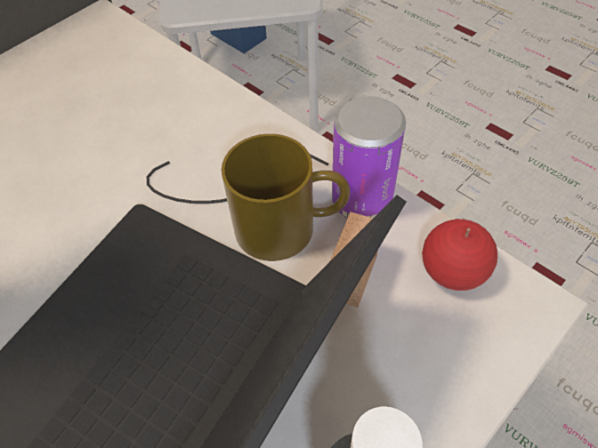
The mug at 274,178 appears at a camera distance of 590 mm.
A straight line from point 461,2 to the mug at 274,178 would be 1964 mm long.
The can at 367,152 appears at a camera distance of 505 mm.
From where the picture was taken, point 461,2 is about 2238 mm away.
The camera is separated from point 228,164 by 529 mm.
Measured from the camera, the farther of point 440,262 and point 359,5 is point 359,5.
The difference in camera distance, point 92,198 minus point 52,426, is 160 mm.
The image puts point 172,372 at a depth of 491 mm.
